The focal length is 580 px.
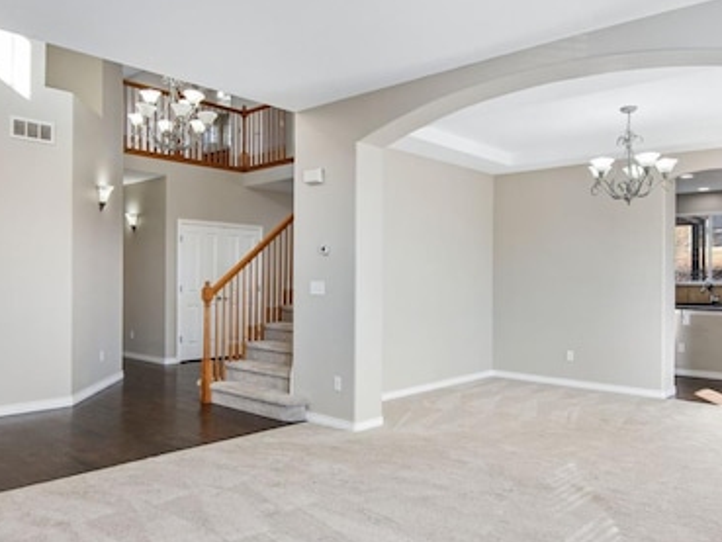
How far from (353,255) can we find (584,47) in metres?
2.17

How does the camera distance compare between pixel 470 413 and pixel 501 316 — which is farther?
pixel 501 316

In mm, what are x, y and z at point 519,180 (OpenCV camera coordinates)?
(1987, -1149, 7847)

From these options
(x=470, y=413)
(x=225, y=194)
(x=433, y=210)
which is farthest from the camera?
(x=225, y=194)

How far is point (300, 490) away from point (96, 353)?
386 centimetres

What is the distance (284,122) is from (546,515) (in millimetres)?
7394

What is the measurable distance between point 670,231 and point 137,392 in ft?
20.2

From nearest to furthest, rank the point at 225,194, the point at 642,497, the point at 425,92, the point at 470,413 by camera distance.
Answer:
the point at 642,497 < the point at 425,92 < the point at 470,413 < the point at 225,194

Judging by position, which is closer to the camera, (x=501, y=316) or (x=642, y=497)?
(x=642, y=497)

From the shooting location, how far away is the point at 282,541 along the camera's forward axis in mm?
2695

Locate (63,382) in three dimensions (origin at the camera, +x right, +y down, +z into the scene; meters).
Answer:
(-2.93, 1.10, 5.35)

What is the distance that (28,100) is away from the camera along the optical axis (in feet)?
16.8

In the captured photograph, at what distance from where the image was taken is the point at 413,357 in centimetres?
655

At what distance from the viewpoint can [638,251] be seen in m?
6.95

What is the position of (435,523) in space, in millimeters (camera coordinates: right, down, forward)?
(366, 1298, 3016)

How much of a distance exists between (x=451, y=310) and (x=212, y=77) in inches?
163

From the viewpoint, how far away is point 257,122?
9.47m

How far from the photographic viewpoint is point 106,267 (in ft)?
21.3

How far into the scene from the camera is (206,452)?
4.02m

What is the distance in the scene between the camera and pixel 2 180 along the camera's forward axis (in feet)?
16.1

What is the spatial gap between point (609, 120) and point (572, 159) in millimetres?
1382

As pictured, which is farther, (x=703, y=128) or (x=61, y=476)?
(x=703, y=128)

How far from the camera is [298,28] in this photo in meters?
3.44
